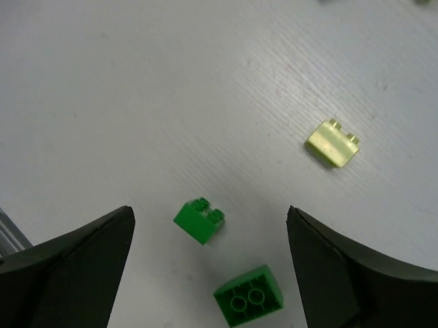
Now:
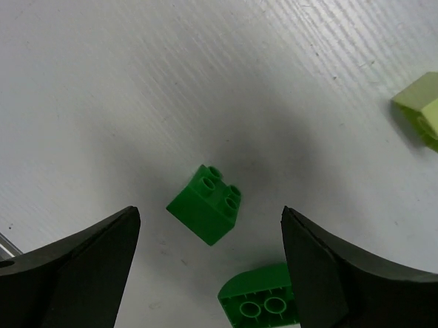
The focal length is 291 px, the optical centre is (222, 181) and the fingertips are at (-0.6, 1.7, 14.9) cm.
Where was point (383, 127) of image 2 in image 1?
[304, 159]
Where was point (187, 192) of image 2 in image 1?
[186, 208]
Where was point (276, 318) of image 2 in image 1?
[259, 309]
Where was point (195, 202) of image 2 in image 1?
[191, 213]
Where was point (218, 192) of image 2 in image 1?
[207, 211]
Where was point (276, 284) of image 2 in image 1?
[254, 276]
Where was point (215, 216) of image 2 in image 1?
[204, 222]
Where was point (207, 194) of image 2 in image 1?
[199, 209]
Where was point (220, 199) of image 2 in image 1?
[208, 213]
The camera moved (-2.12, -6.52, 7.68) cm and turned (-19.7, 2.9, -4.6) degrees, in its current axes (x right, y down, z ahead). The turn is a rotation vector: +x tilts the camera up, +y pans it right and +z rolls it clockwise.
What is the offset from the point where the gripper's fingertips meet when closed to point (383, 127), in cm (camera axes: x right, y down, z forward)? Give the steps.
Same point in image 1: (304, 159)
Lens distortion: small
Corrected for the turn = (304, 159) rotated by (19.7, -2.9, 4.6) degrees = (300, 59)
Disparity in x = 300 - 383 = -83 px
Pixels from centre = 300 - 222 = 78 px
Depth = (focal length * move right - pixels from centre * move ahead) / disparity = (291 * (-2.12) - 78 * 7.68) / (-83) = (-616.92 - 599.04) / (-83) = -1215.96 / (-83) = 14.7 cm
Right of the camera ≈ 8.3 cm
Down from the camera ≈ -2.8 cm
Offset = (right, down, depth) - fingertips = (8.3, -2.8, 14.7) - (-0.6, 1.7, 14.9) = (8.9, -4.5, -0.2) cm
Would closing now pinch that exact spot? no
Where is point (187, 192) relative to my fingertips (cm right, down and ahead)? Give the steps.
Same point in image 1: (186, 208)
Lens distortion: small
Corrected for the turn = (186, 208) rotated by (19.7, -2.9, 4.6) degrees = (172, 102)
Disparity in y = 102 - 192 = -90 px
Pixels from centre = 102 - 181 = -79 px
Depth = (focal length * move down - pixels from centre * move ahead) / disparity = (291 * (-6.52) - (-79) * 7.68) / (-90) = (-1897.32 - (-606.72)) / (-90) = -1290.6 / (-90) = 14.3 cm
Right of the camera = (x - centre x) * depth / focal length = (187 - 222) * 14.3 / 291 = -1.7 cm
Down from the camera = (y - centre y) * depth / focal length = (192 - 181) * 14.3 / 291 = 0.5 cm
Offset = (right, down, depth) - fingertips = (-1.7, 0.5, 14.3) - (-0.6, 1.7, 14.9) = (-1.1, -1.2, -0.6) cm
Would closing now pinch that exact spot? maybe
